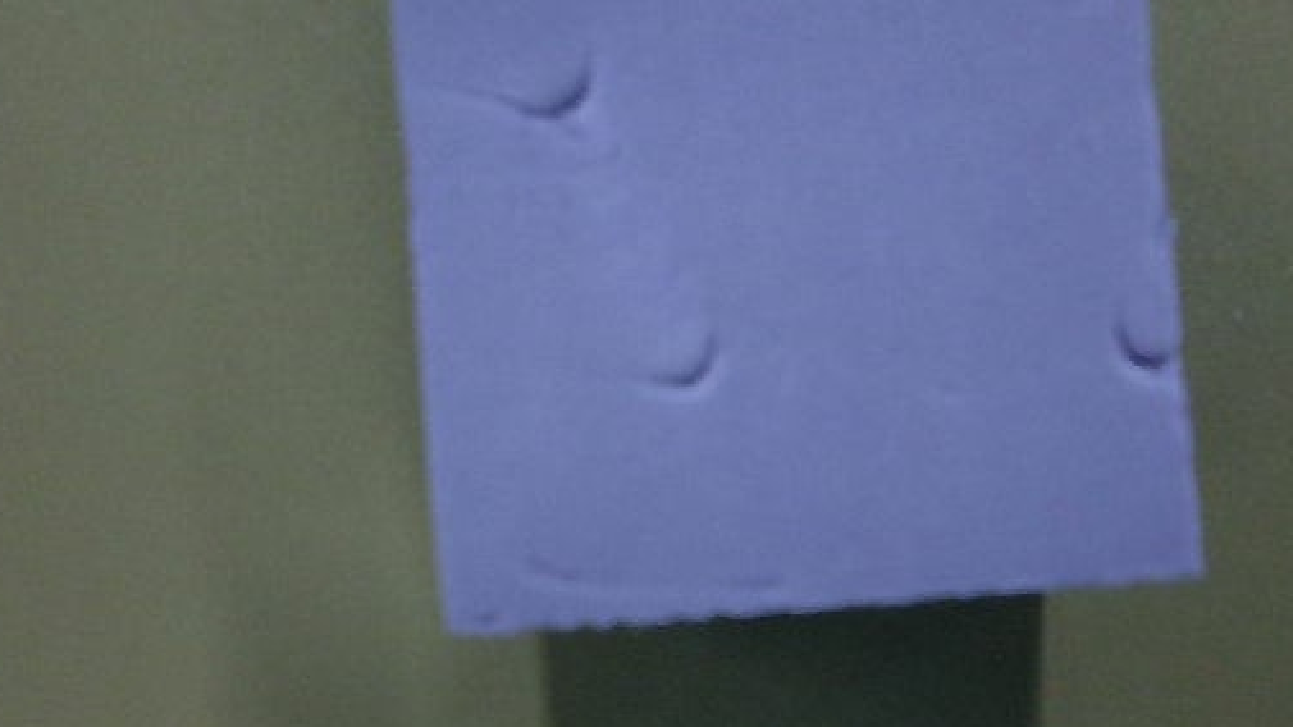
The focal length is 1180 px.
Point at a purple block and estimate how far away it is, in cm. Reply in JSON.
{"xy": [795, 229], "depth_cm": 9.5}
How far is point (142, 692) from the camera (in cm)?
16.1
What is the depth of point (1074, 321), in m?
0.094
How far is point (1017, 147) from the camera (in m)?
0.094
